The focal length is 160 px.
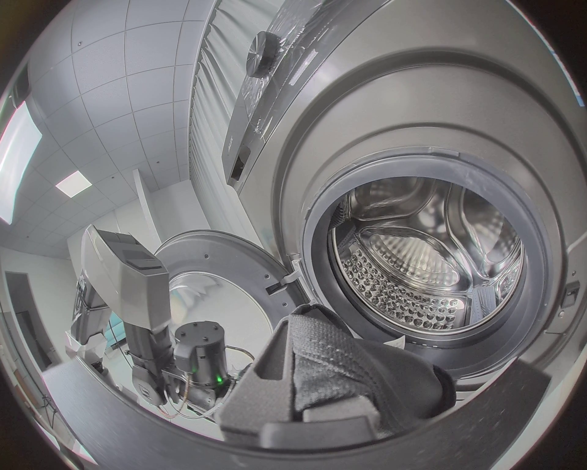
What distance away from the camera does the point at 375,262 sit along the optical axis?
49.8cm

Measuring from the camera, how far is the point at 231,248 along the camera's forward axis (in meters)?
0.297

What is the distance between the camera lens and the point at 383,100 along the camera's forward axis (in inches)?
3.55

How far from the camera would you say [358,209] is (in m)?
0.493

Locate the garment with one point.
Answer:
(361, 373)

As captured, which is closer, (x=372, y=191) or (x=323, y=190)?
(x=323, y=190)

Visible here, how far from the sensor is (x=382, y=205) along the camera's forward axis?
421mm

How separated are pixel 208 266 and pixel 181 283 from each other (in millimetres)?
94

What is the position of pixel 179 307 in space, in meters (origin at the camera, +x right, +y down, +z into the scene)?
(-0.282, 0.181, 0.314)

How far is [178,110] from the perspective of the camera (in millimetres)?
1667

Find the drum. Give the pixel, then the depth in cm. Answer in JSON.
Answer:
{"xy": [428, 258], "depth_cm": 36.6}

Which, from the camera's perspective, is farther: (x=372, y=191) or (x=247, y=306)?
(x=372, y=191)

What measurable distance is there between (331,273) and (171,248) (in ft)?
1.148

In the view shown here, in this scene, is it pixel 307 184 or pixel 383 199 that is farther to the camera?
pixel 383 199

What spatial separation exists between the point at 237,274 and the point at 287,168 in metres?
0.218

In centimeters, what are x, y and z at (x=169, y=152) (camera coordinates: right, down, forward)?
(-249.6, -162.9, 244.0)

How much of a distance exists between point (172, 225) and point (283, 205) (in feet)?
13.972

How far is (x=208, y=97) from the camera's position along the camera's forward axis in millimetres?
1278

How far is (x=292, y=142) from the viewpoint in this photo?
17.6 centimetres
